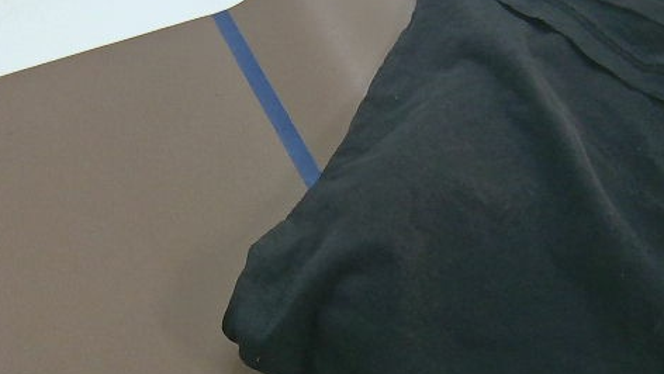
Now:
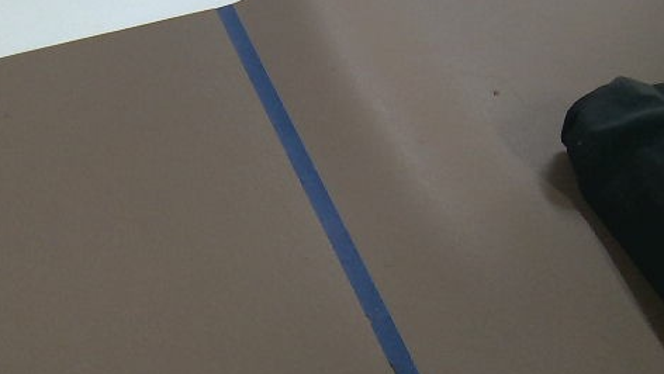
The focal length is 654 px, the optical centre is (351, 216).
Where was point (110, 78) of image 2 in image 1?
[109, 90]
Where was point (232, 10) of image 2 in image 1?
[228, 16]
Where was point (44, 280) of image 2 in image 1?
[55, 295]
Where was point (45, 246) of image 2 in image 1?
[55, 262]
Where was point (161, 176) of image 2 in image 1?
[165, 185]
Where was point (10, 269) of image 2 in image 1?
[21, 286]
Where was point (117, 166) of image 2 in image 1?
[121, 178]
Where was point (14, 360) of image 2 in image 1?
out of view
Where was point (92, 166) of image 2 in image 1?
[96, 179]
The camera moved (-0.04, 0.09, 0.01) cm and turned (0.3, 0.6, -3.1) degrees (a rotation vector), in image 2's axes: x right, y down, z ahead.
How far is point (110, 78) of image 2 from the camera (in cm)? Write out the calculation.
Same point in image 1: (109, 90)
Lens distortion: small
With the camera's turn undone = (109, 90) rotated by (-0.3, -0.6, 3.1) degrees = (109, 80)
Shift in y = 80 - 78 = 2 px, too small to triangulate
Depth by eye ≈ 35.1 cm
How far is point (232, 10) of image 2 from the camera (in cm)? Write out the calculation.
Same point in image 1: (228, 16)
Lens distortion: small
With the camera's turn undone = (228, 16) rotated by (-0.3, -0.6, 3.1) degrees = (232, 13)
Shift in y = 13 - 10 = 3 px, too small to triangulate
Depth by eye ≈ 38.3 cm
